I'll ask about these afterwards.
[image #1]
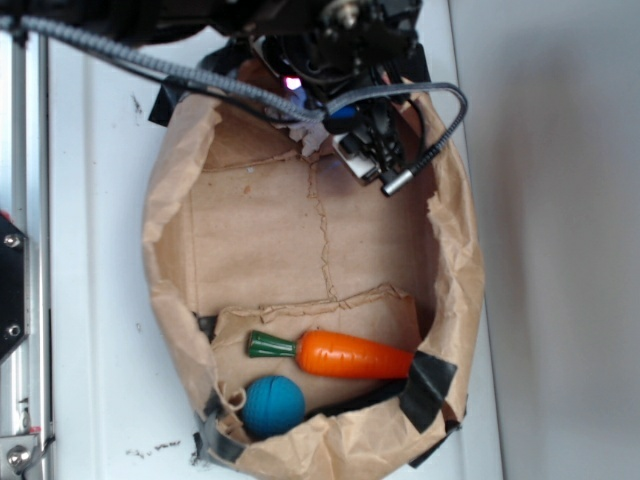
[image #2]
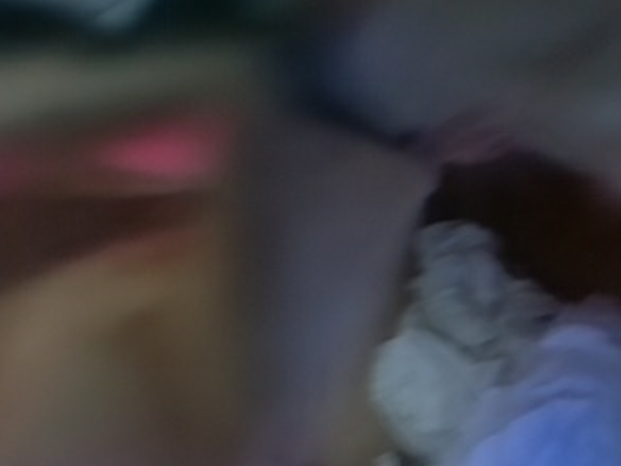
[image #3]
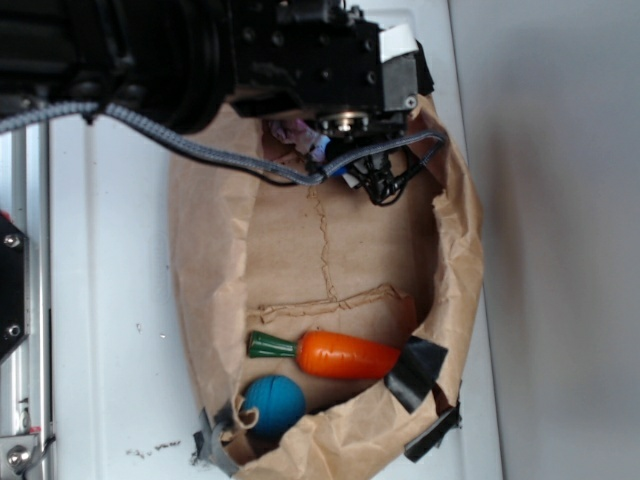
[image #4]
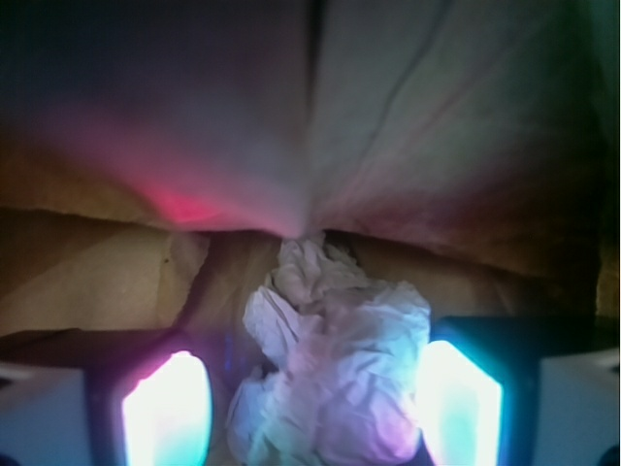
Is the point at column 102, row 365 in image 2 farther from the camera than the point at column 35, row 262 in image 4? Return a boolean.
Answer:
true
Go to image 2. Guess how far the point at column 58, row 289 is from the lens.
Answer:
approximately 12.6 cm
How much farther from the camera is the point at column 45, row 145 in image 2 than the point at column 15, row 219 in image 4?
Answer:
3.9 cm
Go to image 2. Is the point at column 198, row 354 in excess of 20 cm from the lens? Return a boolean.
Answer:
false
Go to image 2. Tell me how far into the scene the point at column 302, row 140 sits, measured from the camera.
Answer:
approximately 11.7 cm
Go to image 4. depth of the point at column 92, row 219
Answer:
approximately 8.2 cm
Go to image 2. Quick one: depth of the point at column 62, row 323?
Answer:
approximately 12.6 cm
